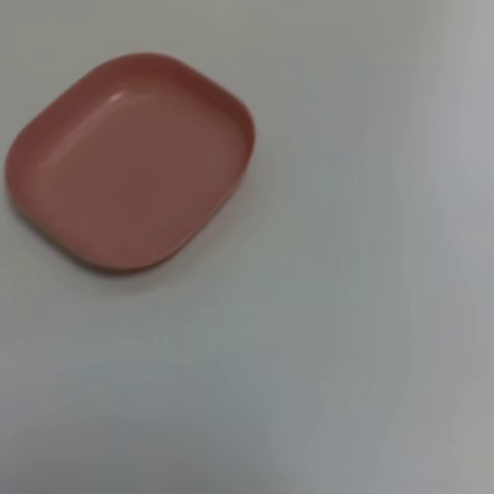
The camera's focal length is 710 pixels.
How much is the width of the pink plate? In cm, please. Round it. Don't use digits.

fifteen centimetres

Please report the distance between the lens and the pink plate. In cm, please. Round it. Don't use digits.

forty-five centimetres

